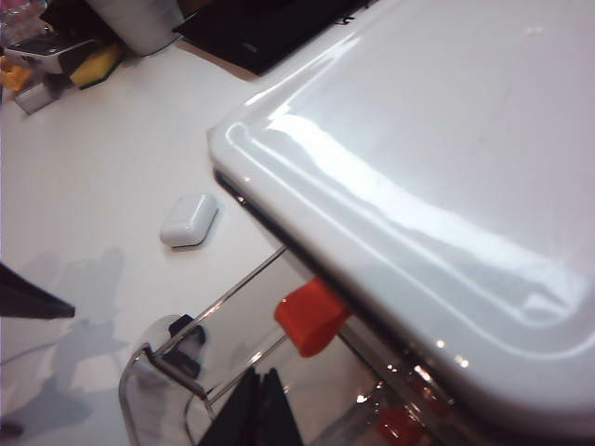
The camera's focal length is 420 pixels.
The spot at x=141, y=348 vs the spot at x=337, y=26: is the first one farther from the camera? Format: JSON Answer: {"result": false}
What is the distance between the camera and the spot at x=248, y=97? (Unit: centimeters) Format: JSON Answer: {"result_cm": 53.3}
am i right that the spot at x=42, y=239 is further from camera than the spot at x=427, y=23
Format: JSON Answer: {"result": true}
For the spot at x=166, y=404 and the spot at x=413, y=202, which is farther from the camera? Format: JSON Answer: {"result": "spot at x=166, y=404"}
